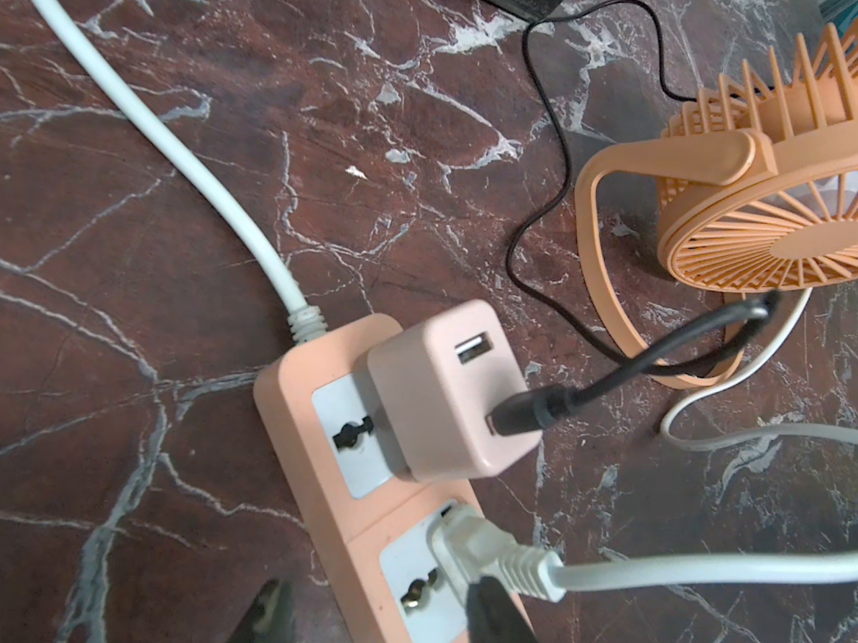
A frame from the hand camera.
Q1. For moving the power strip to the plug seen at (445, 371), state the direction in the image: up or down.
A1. up

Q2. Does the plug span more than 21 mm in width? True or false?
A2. true

